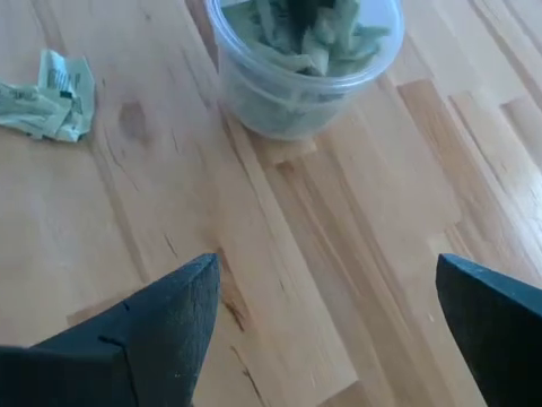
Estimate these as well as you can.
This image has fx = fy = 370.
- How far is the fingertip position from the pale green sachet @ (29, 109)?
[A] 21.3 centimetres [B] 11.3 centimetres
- [A] 21.3 centimetres
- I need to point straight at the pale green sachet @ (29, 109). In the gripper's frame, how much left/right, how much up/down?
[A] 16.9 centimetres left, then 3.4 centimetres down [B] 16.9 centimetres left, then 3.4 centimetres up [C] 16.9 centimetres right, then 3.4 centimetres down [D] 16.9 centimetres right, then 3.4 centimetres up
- [B] 16.9 centimetres left, then 3.4 centimetres up
